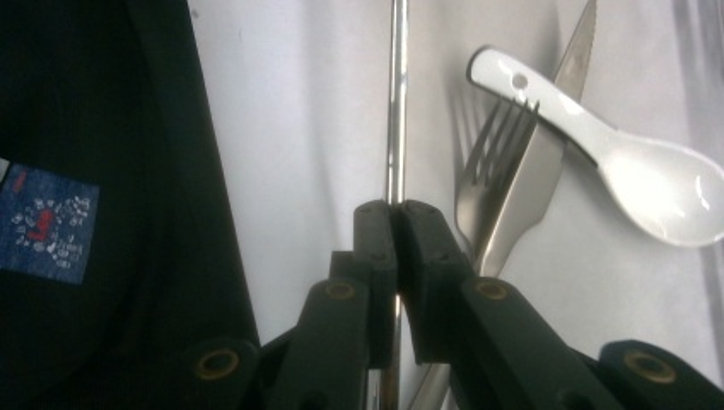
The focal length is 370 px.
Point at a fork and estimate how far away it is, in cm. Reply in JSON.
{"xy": [504, 135], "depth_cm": 16.1}
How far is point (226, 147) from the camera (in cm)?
15.6
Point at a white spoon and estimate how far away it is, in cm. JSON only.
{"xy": [665, 181], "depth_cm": 16.5}
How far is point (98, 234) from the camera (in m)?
0.18
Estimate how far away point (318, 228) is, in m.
0.16
